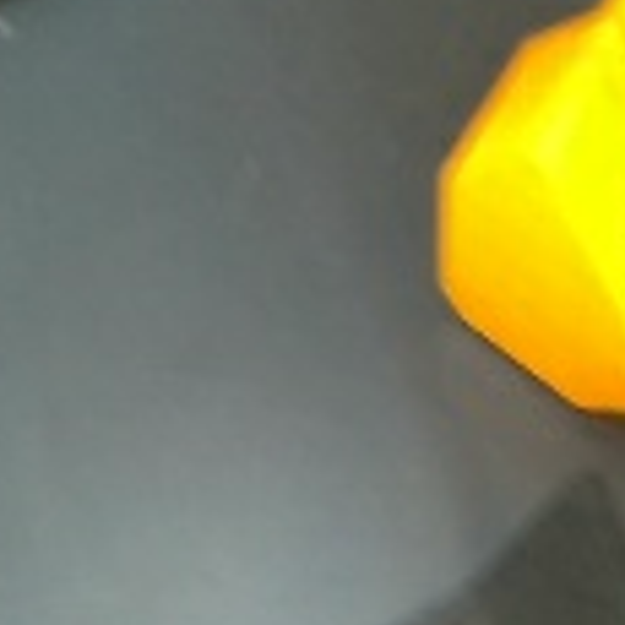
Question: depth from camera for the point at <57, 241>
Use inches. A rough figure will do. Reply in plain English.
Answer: Its depth is about 11 in.

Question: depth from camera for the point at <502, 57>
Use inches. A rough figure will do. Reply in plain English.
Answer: Its depth is about 11 in.

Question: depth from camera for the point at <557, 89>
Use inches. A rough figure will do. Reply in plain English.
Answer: Its depth is about 7 in.

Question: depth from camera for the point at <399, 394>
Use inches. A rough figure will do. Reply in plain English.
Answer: Its depth is about 9 in.

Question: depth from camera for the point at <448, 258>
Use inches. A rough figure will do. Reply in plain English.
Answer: Its depth is about 9 in.

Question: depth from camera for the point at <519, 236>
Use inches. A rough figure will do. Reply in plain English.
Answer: Its depth is about 8 in.

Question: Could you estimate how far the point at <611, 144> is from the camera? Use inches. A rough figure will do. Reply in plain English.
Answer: 7 in or so.

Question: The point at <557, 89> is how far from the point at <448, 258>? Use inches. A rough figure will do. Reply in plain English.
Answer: They're about 2 in apart.

